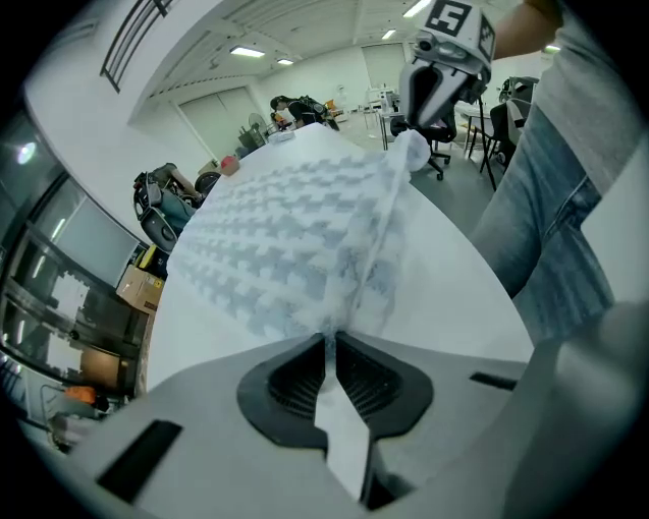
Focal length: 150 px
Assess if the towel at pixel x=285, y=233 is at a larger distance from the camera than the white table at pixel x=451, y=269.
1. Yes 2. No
1. Yes
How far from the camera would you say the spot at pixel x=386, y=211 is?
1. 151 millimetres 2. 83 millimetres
1. 151 millimetres
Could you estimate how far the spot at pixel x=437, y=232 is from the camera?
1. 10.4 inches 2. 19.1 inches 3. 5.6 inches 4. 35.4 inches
3. 5.6 inches
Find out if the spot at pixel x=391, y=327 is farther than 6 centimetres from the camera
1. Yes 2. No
1. Yes
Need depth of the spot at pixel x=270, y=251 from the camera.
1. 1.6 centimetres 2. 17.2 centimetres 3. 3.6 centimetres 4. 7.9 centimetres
2. 17.2 centimetres
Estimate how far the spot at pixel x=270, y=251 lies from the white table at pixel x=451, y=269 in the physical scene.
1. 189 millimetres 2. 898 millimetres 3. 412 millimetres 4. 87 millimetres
1. 189 millimetres
